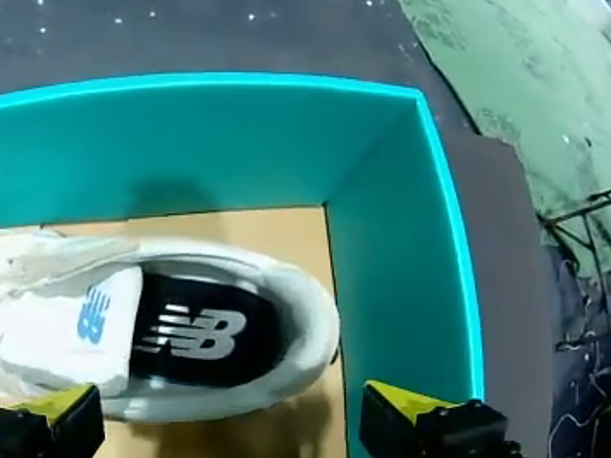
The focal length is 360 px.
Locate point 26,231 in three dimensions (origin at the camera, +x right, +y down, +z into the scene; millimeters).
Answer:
(-194, -2, 202)

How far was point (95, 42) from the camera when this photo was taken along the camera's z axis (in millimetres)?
1010

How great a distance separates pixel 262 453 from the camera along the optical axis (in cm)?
21.2

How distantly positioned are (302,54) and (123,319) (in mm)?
1396

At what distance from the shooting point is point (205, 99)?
136 mm

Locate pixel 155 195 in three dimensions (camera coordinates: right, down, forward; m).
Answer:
(-0.090, -0.022, 0.208)

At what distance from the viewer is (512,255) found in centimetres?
34.0

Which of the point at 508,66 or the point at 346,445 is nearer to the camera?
the point at 346,445

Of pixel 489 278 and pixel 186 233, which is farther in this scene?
pixel 489 278

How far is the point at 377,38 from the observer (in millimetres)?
1504

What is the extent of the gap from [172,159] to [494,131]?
1.791 meters

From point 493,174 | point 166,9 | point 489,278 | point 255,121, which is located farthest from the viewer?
point 166,9

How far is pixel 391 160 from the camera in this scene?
0.185m

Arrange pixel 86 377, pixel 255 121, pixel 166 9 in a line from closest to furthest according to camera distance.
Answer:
pixel 86 377 < pixel 255 121 < pixel 166 9

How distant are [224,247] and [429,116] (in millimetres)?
112

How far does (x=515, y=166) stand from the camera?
1.250 feet

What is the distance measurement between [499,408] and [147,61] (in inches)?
52.13

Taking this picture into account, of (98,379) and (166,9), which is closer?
(98,379)

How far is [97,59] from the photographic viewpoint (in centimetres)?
99.2

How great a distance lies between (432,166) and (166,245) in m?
0.122

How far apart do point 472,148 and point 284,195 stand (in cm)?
23.8

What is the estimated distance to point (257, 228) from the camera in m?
0.256

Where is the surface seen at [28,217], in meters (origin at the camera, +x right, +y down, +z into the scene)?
(-0.184, -0.011, 0.194)
